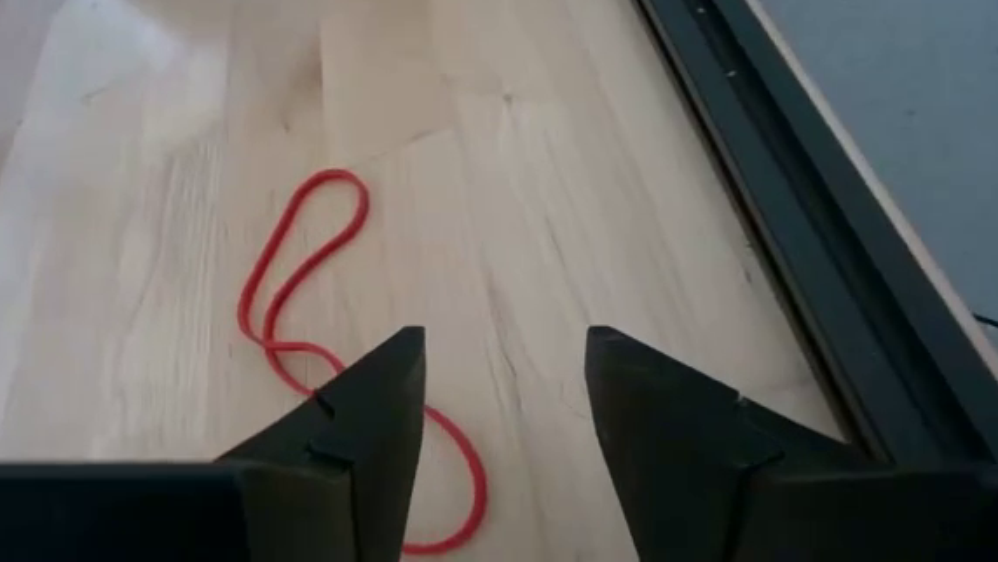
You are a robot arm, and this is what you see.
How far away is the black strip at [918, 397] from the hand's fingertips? Distance is 8.1 centimeters.
